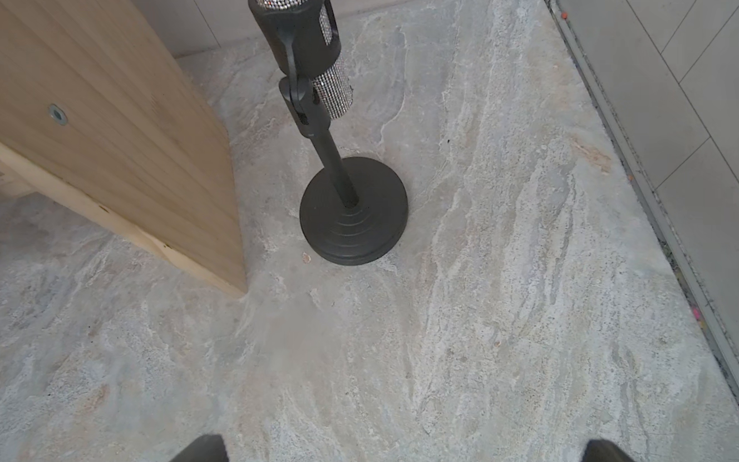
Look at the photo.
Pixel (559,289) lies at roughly 335 mm from the camera.
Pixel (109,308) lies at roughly 407 mm from the camera.
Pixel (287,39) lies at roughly 237 mm from the camera.
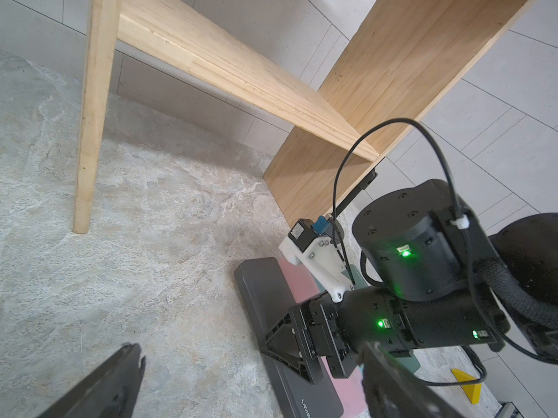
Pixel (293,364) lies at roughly 244 mm from the camera.
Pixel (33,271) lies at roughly 189 mm from the camera.
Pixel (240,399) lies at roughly 230 mm from the camera.
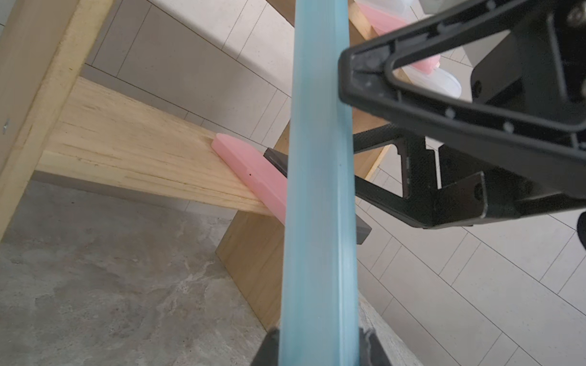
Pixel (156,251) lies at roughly 546 mm from the camera.
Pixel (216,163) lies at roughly 387 mm from the camera.
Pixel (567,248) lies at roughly 656 mm from the camera.
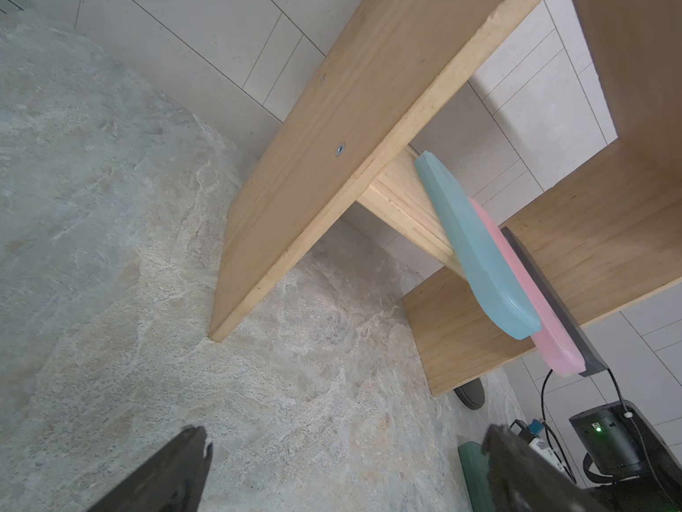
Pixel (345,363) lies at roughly 387 mm from the camera.
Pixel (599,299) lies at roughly 364 mm from the camera.
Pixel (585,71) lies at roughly 500 mm from the camera.
